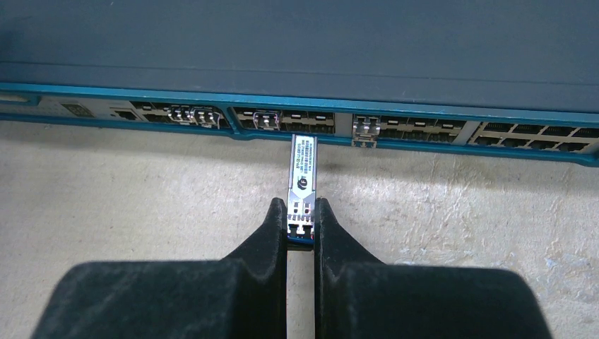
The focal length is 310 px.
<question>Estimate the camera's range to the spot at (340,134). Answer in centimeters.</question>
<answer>18.4</answer>
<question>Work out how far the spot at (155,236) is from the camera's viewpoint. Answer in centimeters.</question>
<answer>18.1</answer>
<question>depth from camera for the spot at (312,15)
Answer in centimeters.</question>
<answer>18.3</answer>
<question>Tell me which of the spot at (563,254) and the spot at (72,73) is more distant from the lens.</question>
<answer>spot at (72,73)</answer>
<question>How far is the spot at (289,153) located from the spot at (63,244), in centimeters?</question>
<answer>14.9</answer>
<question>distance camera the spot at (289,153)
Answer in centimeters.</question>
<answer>19.5</answer>
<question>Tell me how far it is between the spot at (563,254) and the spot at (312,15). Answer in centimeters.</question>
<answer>18.8</answer>
